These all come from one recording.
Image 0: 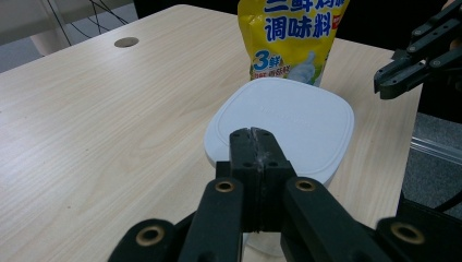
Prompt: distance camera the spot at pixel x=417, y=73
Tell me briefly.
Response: Looks like 22.4 centimetres.

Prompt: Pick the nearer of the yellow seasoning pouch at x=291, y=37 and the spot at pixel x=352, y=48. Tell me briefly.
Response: Should be the yellow seasoning pouch at x=291, y=37.

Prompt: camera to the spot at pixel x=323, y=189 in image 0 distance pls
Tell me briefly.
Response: It's 7.1 centimetres away.

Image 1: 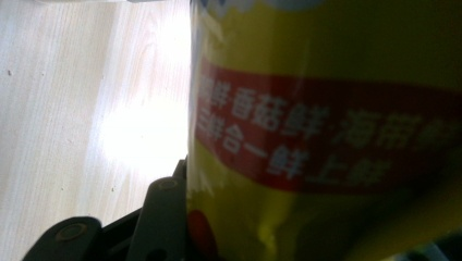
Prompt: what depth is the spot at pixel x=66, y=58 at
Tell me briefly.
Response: Close to 17.8 centimetres.

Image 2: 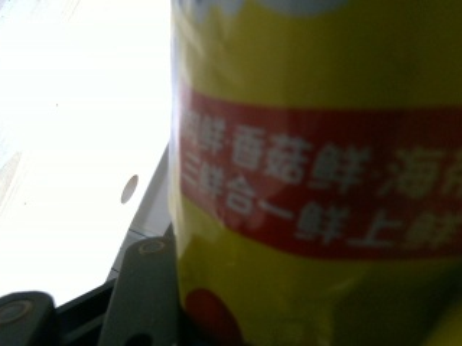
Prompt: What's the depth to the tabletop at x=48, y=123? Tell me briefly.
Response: The camera is 26.5 centimetres from the tabletop at x=48, y=123.

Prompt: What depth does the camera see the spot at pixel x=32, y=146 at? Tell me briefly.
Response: 25.7 centimetres from the camera.

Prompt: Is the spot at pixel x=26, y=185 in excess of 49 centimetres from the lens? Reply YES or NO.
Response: NO

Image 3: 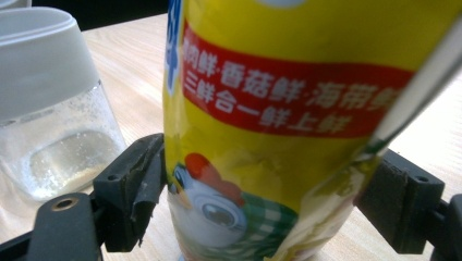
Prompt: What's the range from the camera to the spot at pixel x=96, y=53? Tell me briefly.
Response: The camera is 37.9 centimetres from the spot at pixel x=96, y=53.

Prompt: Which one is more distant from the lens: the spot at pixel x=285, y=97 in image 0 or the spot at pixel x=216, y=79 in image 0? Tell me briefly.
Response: I think the spot at pixel x=216, y=79 in image 0.

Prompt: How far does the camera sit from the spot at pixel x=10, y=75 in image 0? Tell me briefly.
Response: 38.0 centimetres or so.

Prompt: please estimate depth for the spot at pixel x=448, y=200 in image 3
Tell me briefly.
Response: Depth: 15.5 centimetres.

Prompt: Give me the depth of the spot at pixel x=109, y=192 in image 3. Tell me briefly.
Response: Maybe 6.3 centimetres.

